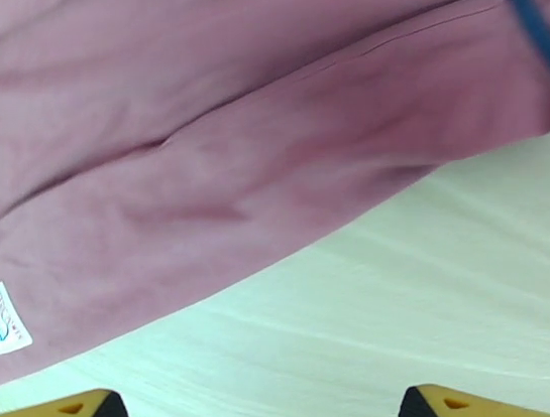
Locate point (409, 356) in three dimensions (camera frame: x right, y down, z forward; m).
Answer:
(0.079, 0.086, 0.228)

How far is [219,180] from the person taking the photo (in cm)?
20.4

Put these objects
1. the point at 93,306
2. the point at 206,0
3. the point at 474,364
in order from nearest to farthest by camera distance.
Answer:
the point at 206,0, the point at 93,306, the point at 474,364

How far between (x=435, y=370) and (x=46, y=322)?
232 mm

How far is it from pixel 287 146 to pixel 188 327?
107mm

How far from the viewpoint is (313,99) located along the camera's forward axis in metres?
0.201

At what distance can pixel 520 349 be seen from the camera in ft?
0.770

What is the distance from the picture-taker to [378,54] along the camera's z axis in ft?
0.651

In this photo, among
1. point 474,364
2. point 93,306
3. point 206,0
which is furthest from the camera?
point 474,364

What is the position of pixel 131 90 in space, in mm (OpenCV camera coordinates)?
(-70, -58, 194)

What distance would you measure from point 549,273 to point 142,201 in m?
0.248

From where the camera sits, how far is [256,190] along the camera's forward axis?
206 mm

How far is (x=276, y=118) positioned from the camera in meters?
0.201

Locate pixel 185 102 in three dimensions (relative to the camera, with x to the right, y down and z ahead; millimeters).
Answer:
(-43, -51, 197)

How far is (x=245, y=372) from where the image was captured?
0.224 meters

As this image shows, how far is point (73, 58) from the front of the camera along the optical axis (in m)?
0.189

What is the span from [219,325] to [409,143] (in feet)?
0.447

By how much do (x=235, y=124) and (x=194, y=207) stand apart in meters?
0.045

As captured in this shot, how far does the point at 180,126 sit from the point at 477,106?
0.157m

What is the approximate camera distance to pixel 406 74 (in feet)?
0.659

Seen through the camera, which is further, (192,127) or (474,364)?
(474,364)

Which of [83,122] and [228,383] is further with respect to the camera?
[228,383]

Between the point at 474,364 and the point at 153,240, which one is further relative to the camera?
the point at 474,364
